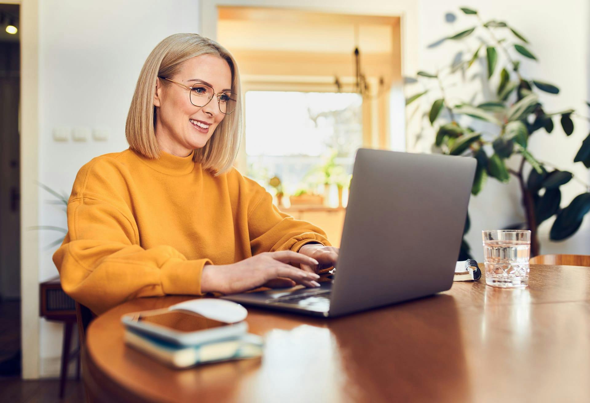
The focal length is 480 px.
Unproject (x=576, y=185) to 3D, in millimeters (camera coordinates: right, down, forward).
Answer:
(1946, -114, 3348)

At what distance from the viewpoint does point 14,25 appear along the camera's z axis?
14.9 ft

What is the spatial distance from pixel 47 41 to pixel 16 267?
344cm

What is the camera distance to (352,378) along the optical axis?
45 cm

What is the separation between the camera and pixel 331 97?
19.2 feet

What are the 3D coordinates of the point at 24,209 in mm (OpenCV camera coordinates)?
(-1608, 45, 2869)

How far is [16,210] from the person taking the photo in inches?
214

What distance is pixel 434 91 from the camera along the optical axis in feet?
10.8

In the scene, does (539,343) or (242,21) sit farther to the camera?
(242,21)

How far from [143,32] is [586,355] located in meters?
3.09

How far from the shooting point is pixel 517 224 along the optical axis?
3.28 m

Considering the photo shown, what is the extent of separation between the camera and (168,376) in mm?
439

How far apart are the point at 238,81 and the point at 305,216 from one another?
384cm

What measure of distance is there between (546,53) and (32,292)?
12.2ft

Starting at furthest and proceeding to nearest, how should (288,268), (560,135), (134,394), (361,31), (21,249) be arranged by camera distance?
1. (361,31)
2. (560,135)
3. (21,249)
4. (288,268)
5. (134,394)

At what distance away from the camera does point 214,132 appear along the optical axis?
4.84ft

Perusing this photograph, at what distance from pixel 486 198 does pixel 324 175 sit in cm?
251

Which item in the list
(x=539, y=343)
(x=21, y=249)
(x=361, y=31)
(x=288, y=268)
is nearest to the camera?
(x=539, y=343)

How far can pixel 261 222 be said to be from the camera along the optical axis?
1396 mm

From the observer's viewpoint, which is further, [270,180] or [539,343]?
[270,180]

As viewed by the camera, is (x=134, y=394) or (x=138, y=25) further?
(x=138, y=25)

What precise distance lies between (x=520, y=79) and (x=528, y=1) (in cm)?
68

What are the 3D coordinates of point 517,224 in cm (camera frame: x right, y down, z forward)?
(151, 16, 329)
